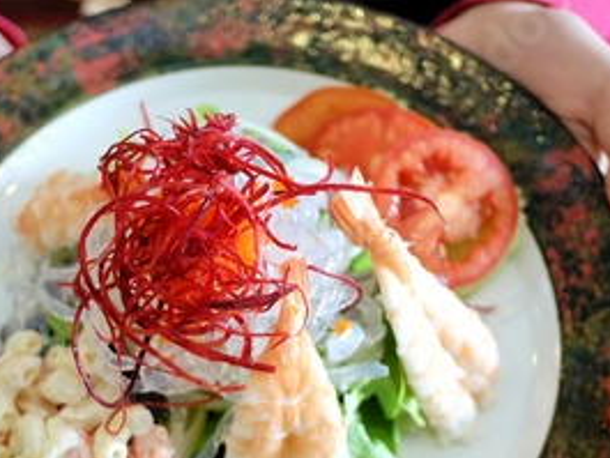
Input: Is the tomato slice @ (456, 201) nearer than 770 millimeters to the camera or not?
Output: Yes
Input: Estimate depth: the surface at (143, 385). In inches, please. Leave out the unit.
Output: 19.6
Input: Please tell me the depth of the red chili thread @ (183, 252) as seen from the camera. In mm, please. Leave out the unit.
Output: 482
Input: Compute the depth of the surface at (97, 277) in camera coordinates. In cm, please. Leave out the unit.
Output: 50.0
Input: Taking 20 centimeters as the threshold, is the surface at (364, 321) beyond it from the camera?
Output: Yes
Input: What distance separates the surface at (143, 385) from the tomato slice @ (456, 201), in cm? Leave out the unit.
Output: 13.3
